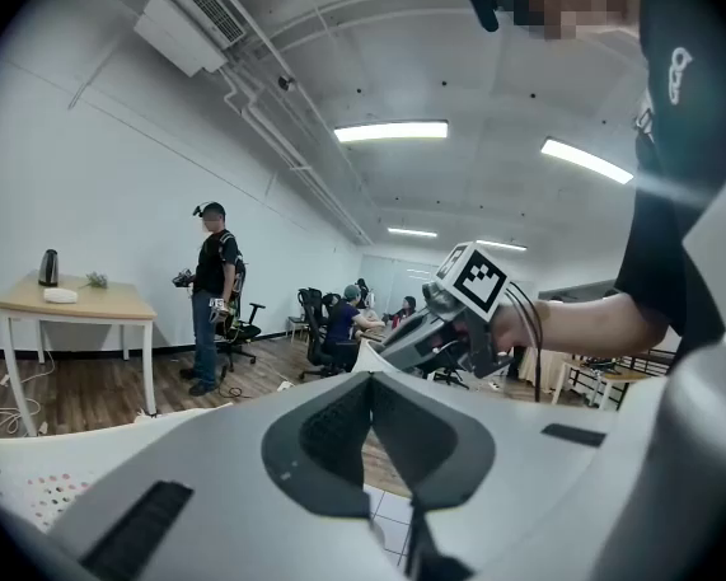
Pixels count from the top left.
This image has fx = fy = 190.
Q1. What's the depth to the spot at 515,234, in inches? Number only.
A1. 166.5

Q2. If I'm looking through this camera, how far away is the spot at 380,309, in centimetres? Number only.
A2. 541.3

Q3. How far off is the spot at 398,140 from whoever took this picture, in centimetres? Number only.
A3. 251.5

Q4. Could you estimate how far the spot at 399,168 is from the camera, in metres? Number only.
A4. 3.213

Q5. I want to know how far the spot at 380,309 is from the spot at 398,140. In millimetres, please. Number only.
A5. 4104

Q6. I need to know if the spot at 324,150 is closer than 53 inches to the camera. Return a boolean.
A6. false

